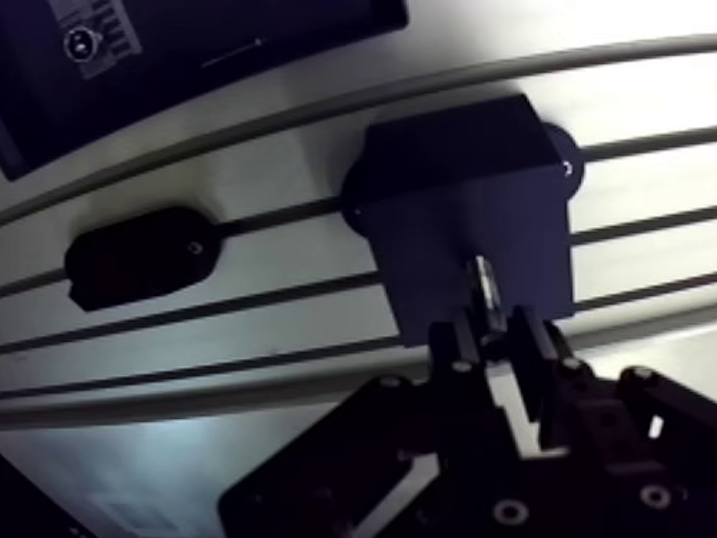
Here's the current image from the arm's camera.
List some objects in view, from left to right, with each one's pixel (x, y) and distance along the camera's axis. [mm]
- black plastic part: [166, 251], 273 mm
- black plastic part: [432, 193], 189 mm

